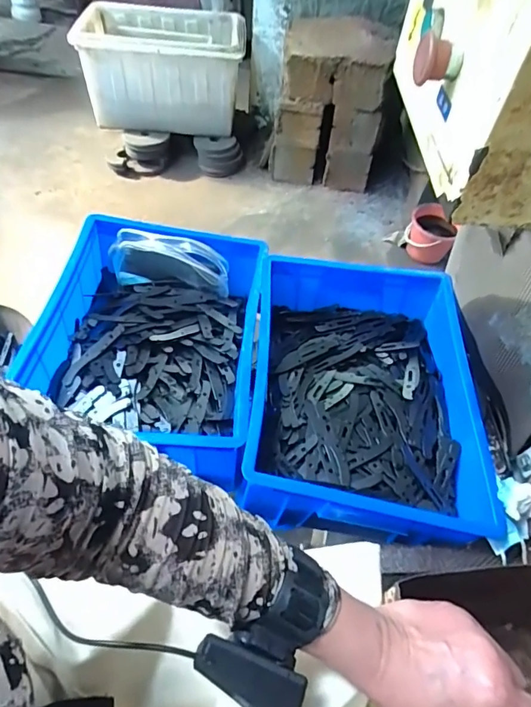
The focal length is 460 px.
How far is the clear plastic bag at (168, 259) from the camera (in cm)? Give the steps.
Endpoints: (108, 254), (228, 269)
True size ≈ 20.3 cm
Apparent size = sqrt((228 - 108)^2 + (269 - 254)^2) = 121 px
Depth = focal length * true size / apparent size = 460 * 20.3 / 121 = 77.2 cm
